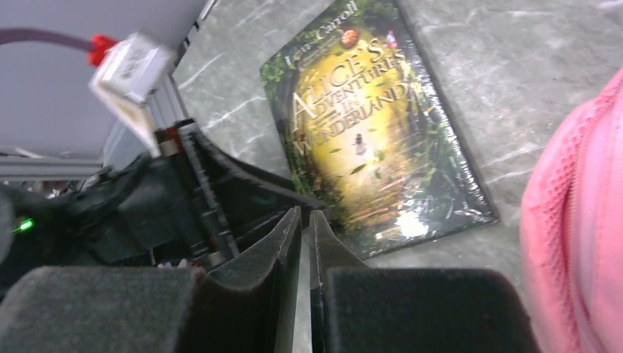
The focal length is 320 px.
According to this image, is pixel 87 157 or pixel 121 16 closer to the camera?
pixel 121 16

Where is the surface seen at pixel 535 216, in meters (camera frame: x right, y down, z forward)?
(0.113, 0.021, 0.163)

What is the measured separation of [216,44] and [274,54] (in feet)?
0.390

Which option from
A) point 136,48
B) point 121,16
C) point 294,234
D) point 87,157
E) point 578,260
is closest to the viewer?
point 294,234

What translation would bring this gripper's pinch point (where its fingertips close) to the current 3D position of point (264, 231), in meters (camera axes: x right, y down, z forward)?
(-0.030, 0.020, 0.070)

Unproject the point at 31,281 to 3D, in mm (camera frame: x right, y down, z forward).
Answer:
(-30, 11, 33)

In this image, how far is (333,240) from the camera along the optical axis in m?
0.101

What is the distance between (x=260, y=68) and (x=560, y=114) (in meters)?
0.271

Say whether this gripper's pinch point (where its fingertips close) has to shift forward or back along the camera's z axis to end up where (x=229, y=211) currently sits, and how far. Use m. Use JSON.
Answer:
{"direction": "forward", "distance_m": 0.061}

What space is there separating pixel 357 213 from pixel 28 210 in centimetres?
20.5

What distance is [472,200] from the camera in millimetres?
210

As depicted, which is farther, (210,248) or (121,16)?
(121,16)

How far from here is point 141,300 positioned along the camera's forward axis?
0.031 metres

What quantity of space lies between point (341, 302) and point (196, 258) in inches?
7.92

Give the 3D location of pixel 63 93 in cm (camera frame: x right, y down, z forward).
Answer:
(-39.4, -12.6, 48.9)

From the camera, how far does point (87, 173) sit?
2.030ft

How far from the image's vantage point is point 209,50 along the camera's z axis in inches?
16.31

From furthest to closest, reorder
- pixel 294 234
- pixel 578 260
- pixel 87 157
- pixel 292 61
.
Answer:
pixel 87 157, pixel 292 61, pixel 578 260, pixel 294 234

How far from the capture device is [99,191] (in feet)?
0.668

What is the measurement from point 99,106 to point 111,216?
44.3cm

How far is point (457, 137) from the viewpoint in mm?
220

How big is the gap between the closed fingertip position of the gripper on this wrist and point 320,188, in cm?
13.7

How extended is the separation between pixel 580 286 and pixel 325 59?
0.236 m

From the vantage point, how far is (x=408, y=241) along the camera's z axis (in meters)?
0.240

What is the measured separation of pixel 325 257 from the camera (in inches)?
3.37

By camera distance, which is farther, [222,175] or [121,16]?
[121,16]

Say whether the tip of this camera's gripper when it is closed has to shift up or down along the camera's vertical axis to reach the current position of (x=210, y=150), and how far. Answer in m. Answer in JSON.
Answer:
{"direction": "up", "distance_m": 0.033}
